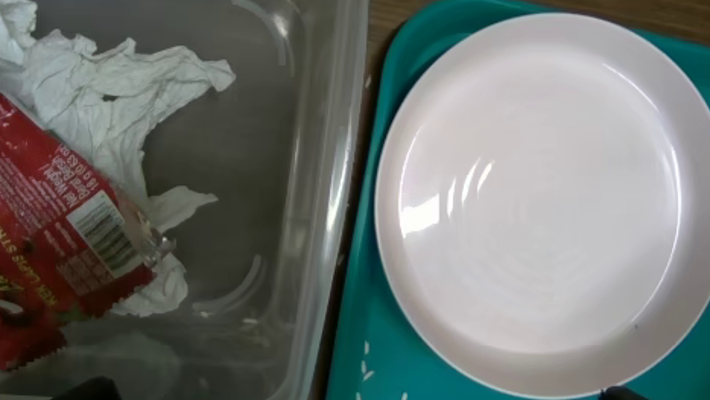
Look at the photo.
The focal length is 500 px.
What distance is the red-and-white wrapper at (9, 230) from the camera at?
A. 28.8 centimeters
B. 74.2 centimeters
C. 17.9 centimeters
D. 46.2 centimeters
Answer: C
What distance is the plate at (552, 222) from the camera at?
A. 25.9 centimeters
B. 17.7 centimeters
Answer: A
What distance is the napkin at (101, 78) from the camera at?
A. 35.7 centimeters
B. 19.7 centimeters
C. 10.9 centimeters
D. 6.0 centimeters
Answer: B
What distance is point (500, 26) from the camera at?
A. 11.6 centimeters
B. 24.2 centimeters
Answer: B
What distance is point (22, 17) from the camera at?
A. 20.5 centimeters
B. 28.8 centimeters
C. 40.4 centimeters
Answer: A
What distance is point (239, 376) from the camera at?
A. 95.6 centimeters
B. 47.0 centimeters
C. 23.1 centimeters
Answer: C
